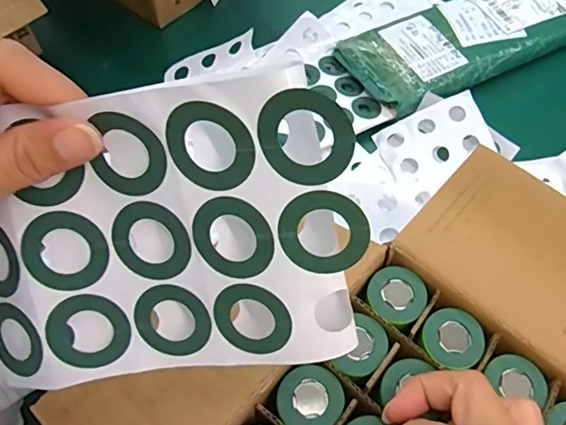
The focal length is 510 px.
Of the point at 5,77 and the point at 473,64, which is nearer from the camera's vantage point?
the point at 5,77

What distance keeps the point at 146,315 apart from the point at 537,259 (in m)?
0.21

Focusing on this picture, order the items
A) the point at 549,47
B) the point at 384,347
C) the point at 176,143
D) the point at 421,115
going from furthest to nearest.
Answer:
the point at 549,47 → the point at 421,115 → the point at 384,347 → the point at 176,143

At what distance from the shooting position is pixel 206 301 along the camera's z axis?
20.1 centimetres

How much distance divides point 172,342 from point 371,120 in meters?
0.37

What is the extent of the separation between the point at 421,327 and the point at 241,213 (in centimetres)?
13.5

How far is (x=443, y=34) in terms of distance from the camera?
0.56 metres

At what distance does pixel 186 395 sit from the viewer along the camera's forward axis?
0.819ft

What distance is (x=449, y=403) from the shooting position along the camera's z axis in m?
0.22

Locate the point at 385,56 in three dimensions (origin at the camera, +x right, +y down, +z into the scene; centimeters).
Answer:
(11.3, -16.9, 55.0)

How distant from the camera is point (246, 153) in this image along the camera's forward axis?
0.17 m

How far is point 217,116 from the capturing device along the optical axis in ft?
0.55

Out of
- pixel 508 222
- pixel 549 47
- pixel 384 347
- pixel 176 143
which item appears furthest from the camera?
pixel 549 47

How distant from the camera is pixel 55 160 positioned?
0.18 metres

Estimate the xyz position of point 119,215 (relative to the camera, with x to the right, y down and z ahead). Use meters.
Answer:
(-0.061, 0.001, 0.198)

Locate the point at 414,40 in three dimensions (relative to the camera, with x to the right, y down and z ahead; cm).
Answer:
(14.8, -19.2, 56.0)

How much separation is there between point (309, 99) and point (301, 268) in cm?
6.1

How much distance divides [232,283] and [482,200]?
0.17m

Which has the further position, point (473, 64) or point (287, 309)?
point (473, 64)

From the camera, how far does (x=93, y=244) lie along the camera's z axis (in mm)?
203

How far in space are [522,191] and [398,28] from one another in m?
0.34

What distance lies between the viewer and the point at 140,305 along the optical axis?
0.683 ft
